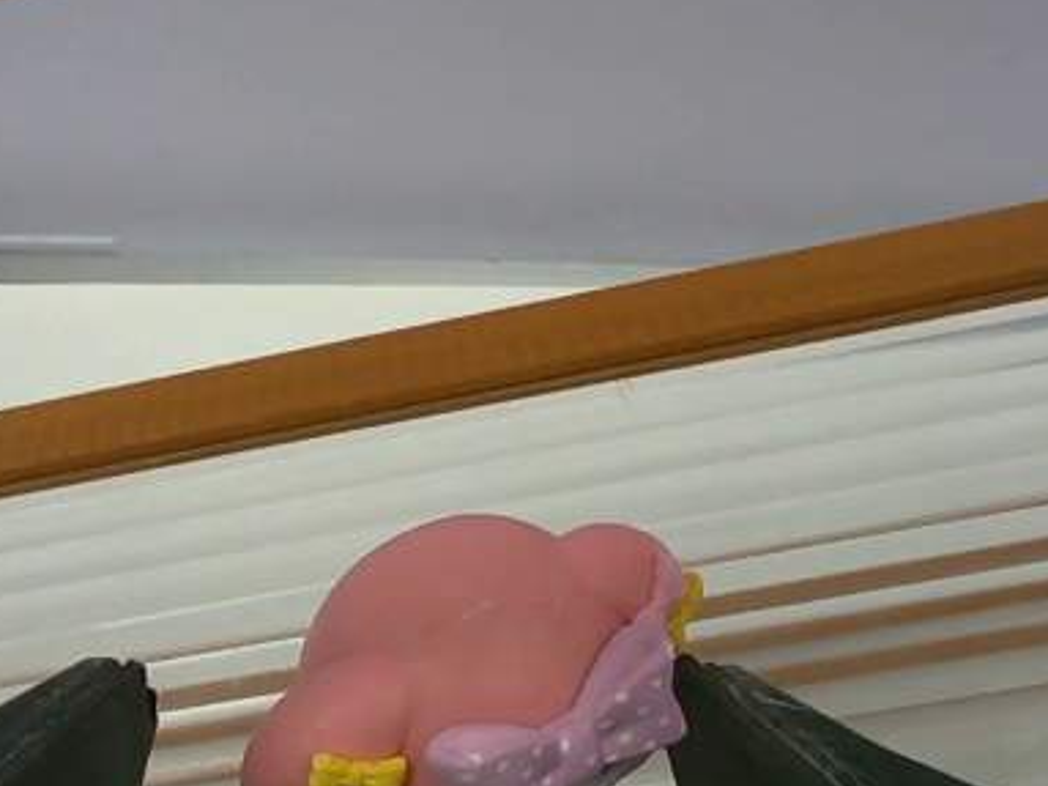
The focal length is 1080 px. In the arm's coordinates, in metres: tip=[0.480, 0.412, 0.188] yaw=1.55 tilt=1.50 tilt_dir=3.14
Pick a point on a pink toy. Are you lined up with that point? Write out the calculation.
Pink toy: pixel (482, 686)
Going straight down, the gripper lands at: (391, 641)
Offset right in the image: about 0.016 m
Offset up in the image: about -0.023 m
Image right, in the arm's axes = (cos(yaw), sin(yaw)) = (cos(1.55), sin(1.55)) = (0.021, 1.000)
Image up, in the arm's axes = (-sin(yaw), cos(yaw)) = (-1.000, 0.021)
Move = offset right * image right + offset up * image up = 0.016 * (0.021, 1.000) + (-0.023) * (-1.000, 0.021) = (0.023, 0.016) m
Target = tip + move = (0.480, 0.412) + (0.023, 0.016) = (0.503, 0.428) m
Length of the move = sqrt(0.023^2 + 0.016^2) = 0.028 m
Lined up (within 0.02 m)? 0.028 >= 0.02, so no
